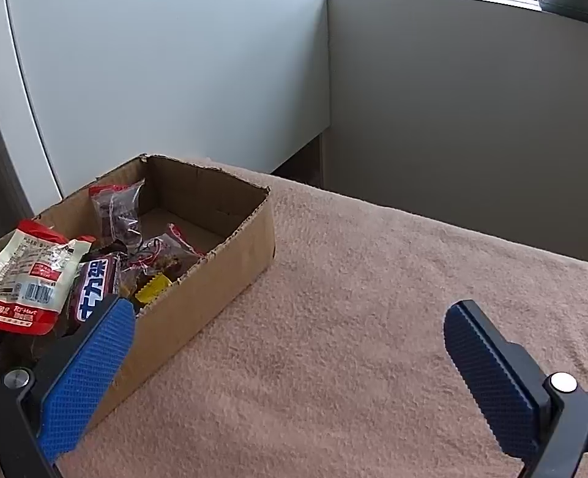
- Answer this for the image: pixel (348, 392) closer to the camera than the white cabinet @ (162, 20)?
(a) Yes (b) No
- (a)
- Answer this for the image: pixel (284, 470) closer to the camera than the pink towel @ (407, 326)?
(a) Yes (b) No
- (a)
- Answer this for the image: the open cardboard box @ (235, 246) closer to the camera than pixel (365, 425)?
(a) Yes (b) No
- (b)
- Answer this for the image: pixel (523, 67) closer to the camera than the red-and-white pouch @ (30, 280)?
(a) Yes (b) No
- (b)
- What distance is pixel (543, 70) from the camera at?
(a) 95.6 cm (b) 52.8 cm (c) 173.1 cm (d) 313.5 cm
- (b)
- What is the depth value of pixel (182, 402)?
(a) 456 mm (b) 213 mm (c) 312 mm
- (b)
